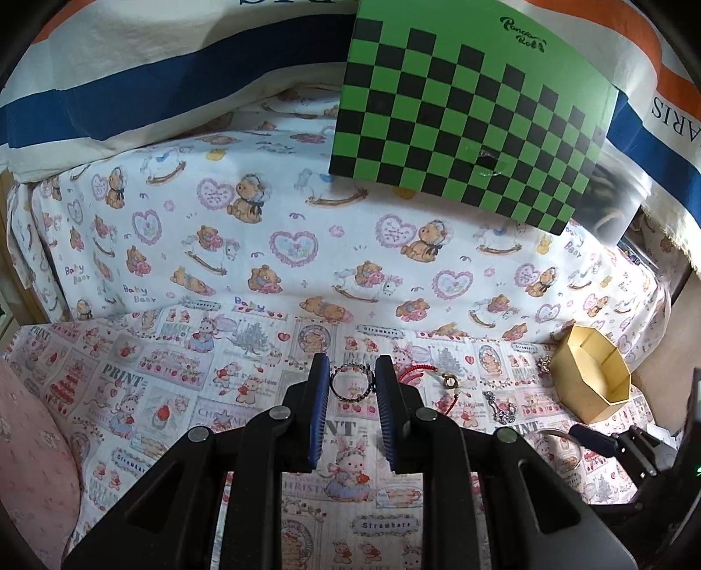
| distance from camera to point (x=457, y=233) | 18 cm |
| point (x=254, y=100) depth from viewpoint | 20 cm |
| point (x=314, y=140) depth value | 19 cm |
| point (x=314, y=140)–point (x=308, y=198) distance | 7 cm |
| point (x=377, y=143) distance to camera | 12 cm |
